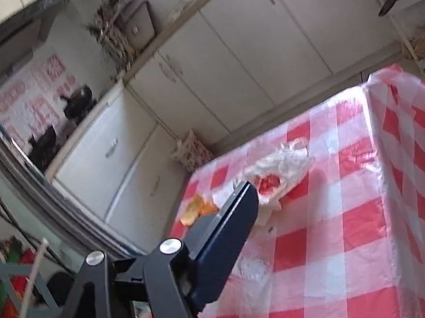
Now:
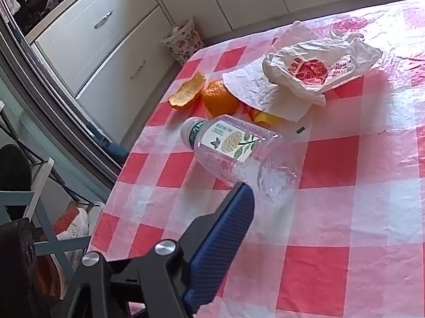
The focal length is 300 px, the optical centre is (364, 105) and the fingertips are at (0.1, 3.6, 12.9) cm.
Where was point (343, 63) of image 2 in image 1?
[284, 176]
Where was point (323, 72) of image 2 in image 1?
[277, 182]
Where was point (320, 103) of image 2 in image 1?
[277, 209]
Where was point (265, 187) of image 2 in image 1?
[252, 274]
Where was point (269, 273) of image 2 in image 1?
out of view
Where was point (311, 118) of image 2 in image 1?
[275, 219]
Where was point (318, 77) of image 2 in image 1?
[275, 186]
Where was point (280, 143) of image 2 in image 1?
[258, 242]
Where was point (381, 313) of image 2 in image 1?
out of view
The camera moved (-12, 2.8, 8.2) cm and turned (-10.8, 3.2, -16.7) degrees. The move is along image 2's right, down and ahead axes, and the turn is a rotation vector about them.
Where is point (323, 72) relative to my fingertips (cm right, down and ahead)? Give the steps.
Match in image 1: (277, 182)
Lens distortion: too large to triangulate
Depth ≈ 35.0 cm
Right of the camera = (x - centre x) × depth / focal length = (323 - 364) × 35.0 / 300 = -4.8 cm
Down from the camera = (y - centre y) × depth / focal length = (72 - 105) × 35.0 / 300 = -3.9 cm
Offset = (right, down, depth) - fingertips = (-4.8, -3.9, 35.0) - (0.1, 3.6, 12.9) = (-4.9, -7.5, 22.1) cm
Would the fingertips close on that exact spot? no
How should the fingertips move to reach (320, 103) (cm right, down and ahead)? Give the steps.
Match in image 1: (277, 209)
Lens distortion: too large to triangulate
Depth ≈ 31.1 cm
Right of the camera = (x - centre x) × depth / focal length = (320 - 364) × 31.1 / 300 = -4.6 cm
Down from the camera = (y - centre y) × depth / focal length = (103 - 105) × 31.1 / 300 = -0.2 cm
Offset = (right, down, depth) - fingertips = (-4.6, -0.2, 31.1) - (0.1, 3.6, 12.9) = (-4.7, -3.8, 18.2) cm
Would the fingertips close on that exact spot? no
